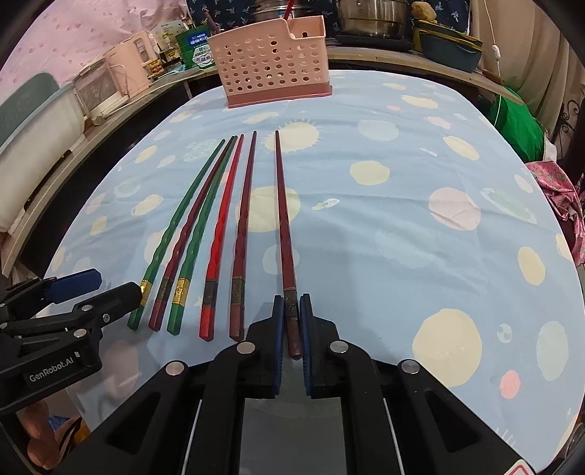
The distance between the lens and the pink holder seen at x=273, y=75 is 30.5 centimetres.
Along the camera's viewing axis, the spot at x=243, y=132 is 27.6 centimetres out.
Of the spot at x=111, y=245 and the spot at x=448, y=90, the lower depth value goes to the spot at x=111, y=245.
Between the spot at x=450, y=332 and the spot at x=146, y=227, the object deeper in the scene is the spot at x=146, y=227.
